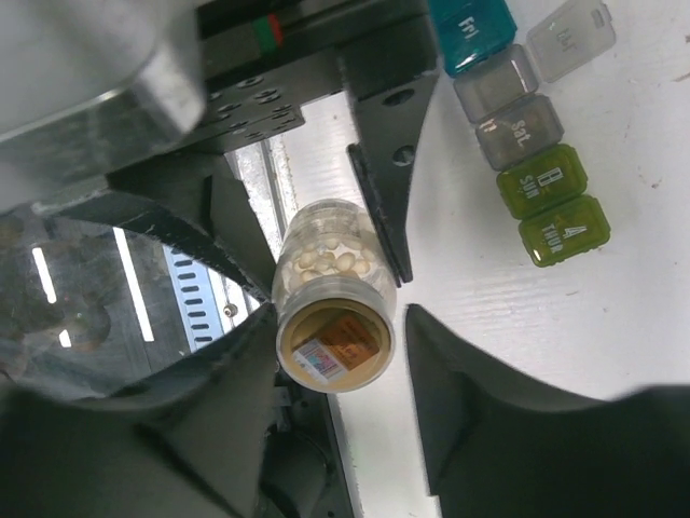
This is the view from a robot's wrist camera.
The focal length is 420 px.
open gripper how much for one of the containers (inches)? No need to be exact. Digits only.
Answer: 1
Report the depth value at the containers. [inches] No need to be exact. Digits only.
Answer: 9
